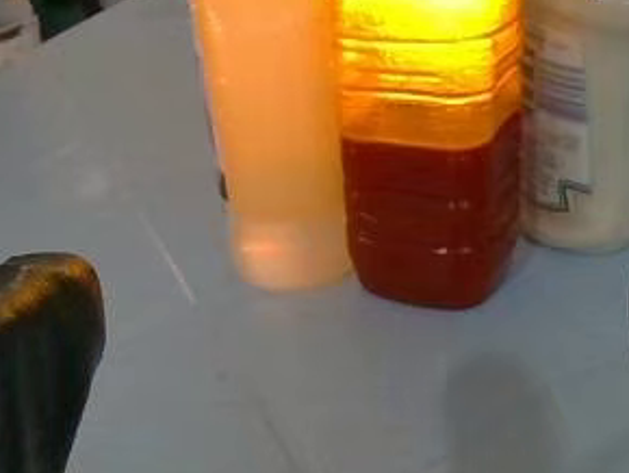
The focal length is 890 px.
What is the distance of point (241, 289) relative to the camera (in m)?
0.322

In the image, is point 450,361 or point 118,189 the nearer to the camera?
point 450,361

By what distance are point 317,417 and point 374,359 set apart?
3.2cm

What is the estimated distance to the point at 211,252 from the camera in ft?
1.149

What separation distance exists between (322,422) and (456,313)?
0.219 ft

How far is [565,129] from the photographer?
308 mm

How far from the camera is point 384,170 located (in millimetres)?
296

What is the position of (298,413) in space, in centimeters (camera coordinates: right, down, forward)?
(-0.5, 5.2, 25.7)

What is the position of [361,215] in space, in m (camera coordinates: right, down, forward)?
(0.016, -0.007, 0.309)

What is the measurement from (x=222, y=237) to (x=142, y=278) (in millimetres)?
40

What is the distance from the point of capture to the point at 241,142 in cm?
31.1

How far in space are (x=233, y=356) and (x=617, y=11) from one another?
0.165 m

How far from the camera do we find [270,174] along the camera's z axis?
1.023 ft

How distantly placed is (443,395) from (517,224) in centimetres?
9.2

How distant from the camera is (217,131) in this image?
1.043 ft

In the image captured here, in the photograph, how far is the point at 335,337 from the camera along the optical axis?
0.288 meters

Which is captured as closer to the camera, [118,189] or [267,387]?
[267,387]

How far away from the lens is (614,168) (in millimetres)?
307

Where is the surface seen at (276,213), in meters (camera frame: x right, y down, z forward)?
(-0.014, -0.008, 0.317)

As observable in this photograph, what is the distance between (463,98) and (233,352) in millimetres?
110
